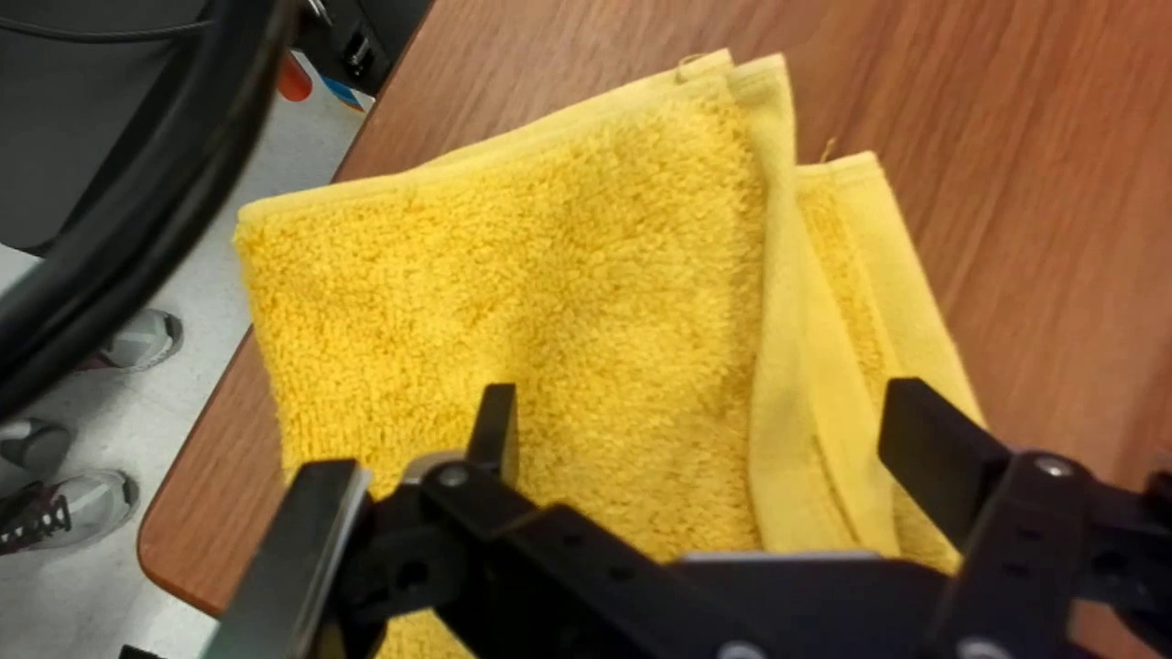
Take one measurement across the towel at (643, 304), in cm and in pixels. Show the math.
Real size: about 18.8 cm
Endpoints: (248, 291), (938, 314)
Size in the image = sqrt((938 - 248)^2 + (314 - 291)^2) = 690 px
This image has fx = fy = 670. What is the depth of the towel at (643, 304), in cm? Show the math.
Depth = focal length * real size / size in the image = 670 * 18.8 / 690 = 18.3 cm
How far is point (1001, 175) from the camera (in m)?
0.196
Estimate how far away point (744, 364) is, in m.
0.176
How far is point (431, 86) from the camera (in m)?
0.210
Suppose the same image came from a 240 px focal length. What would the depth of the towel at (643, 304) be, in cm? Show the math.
Depth = focal length * real size / size in the image = 240 * 18.8 / 690 = 6.5 cm
